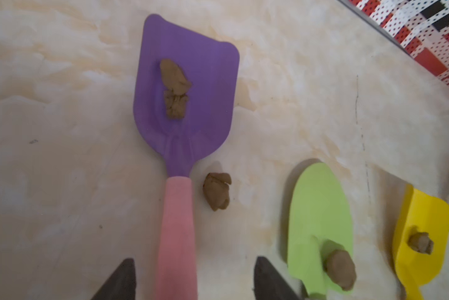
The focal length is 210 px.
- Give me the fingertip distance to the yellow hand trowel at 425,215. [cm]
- 27 centimetres
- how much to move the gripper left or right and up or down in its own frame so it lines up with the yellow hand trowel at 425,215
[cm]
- right: 24 centimetres; down: 7 centimetres
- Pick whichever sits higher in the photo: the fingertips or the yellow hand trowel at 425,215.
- the yellow hand trowel at 425,215
